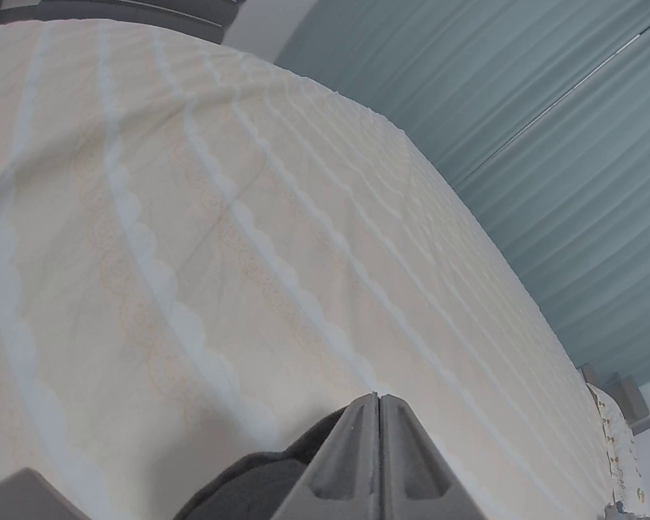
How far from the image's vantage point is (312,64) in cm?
153.7

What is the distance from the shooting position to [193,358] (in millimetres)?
116

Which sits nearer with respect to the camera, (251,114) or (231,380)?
(231,380)

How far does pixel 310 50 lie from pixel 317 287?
78.47 inches

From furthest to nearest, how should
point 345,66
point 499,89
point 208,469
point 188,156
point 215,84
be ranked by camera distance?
point 345,66
point 499,89
point 215,84
point 188,156
point 208,469

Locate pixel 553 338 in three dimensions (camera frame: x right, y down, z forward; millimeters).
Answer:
(822, 291, 666)

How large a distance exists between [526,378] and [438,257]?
0.897 ft

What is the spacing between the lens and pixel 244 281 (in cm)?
15.9

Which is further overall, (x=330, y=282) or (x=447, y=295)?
(x=447, y=295)

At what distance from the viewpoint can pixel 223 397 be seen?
0.367 ft

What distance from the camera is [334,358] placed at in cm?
16.1

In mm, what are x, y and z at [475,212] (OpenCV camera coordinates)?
(777, -259, 1167)

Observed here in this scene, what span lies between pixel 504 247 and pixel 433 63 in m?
1.078

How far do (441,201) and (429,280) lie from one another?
1.332 ft

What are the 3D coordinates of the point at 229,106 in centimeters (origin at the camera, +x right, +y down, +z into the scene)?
(-11.8, -17.8, 27.2)

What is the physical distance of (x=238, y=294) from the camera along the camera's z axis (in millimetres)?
151

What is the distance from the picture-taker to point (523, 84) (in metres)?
0.841

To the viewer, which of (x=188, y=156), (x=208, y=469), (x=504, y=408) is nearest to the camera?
(x=208, y=469)

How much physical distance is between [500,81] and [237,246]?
4.768ft

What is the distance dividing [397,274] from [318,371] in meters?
0.156

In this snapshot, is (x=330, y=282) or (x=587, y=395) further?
(x=587, y=395)

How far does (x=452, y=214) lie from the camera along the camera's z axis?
617 millimetres

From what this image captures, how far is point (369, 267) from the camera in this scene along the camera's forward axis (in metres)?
0.245
